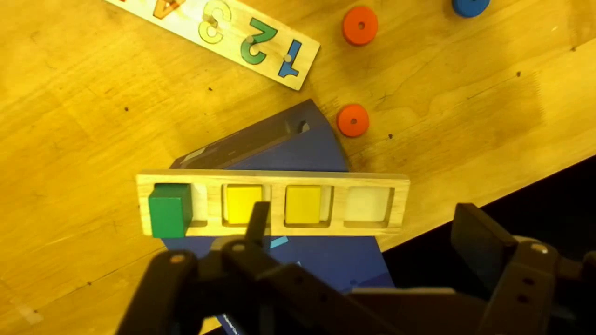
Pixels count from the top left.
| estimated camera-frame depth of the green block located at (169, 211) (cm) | 24.7 |
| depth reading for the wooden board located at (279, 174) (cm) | 27.2 |
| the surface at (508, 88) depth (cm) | 39.7 |
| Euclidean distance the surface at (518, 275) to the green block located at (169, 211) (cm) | 21.8 |
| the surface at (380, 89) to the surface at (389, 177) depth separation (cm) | 10.5 |
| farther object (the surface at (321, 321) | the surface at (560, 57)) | surface at (560, 57) |
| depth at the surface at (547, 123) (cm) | 41.7 |
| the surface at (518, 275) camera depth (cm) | 9.4 |
